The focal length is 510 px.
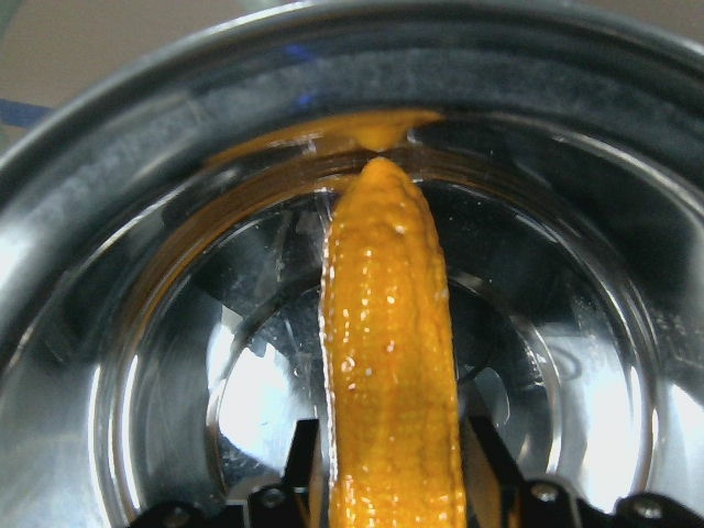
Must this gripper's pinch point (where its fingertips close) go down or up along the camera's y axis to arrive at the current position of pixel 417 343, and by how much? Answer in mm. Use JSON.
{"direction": "up", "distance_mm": 34}

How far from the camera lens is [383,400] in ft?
0.499

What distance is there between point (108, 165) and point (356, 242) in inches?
2.81

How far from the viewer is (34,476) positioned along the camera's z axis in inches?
6.10

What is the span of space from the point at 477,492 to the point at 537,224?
0.315ft

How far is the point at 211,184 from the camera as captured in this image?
15.4cm

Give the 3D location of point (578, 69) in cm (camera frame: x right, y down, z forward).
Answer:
(5.9, -5.1, 13.4)

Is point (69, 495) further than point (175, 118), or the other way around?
point (69, 495)

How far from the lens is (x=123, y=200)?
0.132m

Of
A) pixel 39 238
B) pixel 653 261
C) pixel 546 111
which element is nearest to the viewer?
pixel 39 238

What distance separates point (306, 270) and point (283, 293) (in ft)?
0.042

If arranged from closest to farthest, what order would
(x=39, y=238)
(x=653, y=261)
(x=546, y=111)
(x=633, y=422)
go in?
1. (x=39, y=238)
2. (x=546, y=111)
3. (x=653, y=261)
4. (x=633, y=422)

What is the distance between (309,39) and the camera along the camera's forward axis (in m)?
0.121

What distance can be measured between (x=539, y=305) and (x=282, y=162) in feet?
0.371

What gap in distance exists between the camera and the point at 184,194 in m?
0.150

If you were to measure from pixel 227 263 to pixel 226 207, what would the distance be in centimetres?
2.7

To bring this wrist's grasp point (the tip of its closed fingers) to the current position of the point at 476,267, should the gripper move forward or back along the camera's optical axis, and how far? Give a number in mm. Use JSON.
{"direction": "forward", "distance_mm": 41}

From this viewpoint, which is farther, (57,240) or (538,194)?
(538,194)

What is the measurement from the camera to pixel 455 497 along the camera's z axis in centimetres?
15.4

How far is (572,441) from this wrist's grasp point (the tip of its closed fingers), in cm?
8.4

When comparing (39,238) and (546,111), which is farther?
(546,111)

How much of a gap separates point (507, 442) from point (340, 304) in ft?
0.340

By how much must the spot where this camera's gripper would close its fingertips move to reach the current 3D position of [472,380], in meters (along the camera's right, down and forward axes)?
(0.036, -0.012, 0.046)

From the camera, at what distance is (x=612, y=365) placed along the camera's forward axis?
0.626 feet

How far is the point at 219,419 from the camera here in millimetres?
203

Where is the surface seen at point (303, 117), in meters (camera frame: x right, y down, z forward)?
(-0.014, -0.041, 0.139)

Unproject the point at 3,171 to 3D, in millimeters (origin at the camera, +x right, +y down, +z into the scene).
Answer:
(-73, -20, 106)
